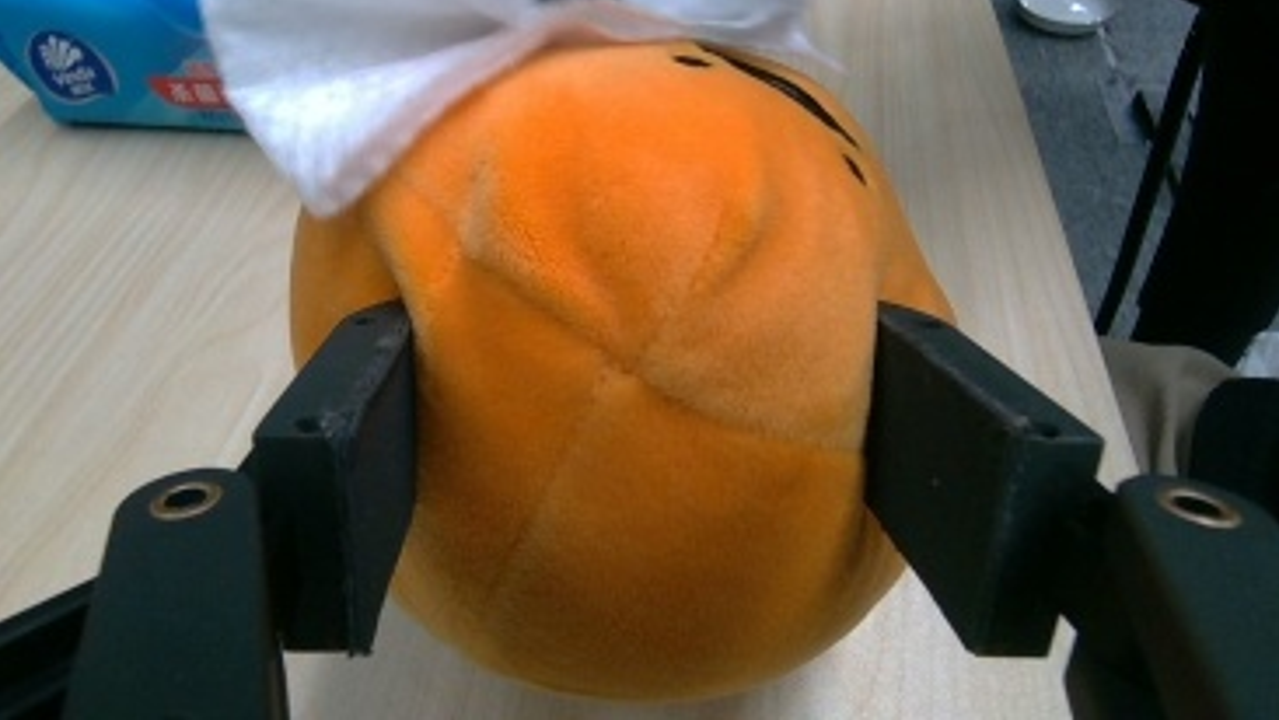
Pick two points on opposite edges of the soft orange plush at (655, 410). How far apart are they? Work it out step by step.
True size ~ 7.6 cm
Edges: (515, 71), (764, 675)
Apparent size = sqrt((764 - 515)**2 + (675 - 71)**2) = 653 px
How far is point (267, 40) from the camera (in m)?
0.10
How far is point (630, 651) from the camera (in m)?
0.08
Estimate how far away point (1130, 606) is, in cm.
5.8
